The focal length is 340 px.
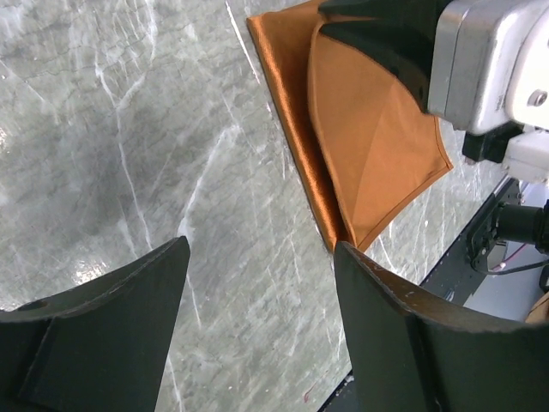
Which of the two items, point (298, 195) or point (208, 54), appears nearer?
point (208, 54)

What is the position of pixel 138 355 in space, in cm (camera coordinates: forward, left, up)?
(9.8, 4.0, -4.3)

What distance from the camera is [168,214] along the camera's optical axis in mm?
241

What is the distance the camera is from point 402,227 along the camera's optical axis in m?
0.422

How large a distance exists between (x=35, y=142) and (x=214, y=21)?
0.479ft

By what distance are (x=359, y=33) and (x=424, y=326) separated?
0.214 meters

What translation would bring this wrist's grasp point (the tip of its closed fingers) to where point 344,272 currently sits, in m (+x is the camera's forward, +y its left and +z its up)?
(-0.020, -0.033, -0.007)

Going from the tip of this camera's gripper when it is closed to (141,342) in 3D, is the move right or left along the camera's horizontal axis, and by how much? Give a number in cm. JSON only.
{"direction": "left", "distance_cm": 3.4}

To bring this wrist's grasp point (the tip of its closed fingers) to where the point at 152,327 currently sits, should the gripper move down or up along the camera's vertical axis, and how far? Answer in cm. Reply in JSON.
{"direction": "down", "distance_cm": 2.1}

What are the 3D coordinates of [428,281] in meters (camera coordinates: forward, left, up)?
(0.475, -0.221, -0.104)

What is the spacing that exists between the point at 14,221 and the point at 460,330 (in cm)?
22.2

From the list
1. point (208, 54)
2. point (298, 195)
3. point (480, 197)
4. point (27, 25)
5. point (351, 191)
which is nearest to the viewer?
point (27, 25)

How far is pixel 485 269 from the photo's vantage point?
0.568 meters

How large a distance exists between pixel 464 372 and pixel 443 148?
45.5 cm

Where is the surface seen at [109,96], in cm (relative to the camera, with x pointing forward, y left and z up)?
(20.9, 10.3, 7.0)

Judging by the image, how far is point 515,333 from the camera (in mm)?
41

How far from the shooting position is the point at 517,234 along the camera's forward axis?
1.776 feet

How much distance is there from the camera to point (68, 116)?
0.648 ft

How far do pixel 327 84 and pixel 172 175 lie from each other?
0.556 ft

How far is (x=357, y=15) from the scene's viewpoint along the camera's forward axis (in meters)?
0.213

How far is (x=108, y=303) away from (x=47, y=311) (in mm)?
13

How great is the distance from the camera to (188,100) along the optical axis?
0.788 ft

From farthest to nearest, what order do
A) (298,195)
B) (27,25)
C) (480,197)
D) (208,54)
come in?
1. (480,197)
2. (298,195)
3. (208,54)
4. (27,25)

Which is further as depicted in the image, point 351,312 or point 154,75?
point 154,75

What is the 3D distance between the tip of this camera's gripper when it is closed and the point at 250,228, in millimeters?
136

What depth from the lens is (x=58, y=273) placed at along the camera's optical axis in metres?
0.204

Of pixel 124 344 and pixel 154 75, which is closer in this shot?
pixel 124 344
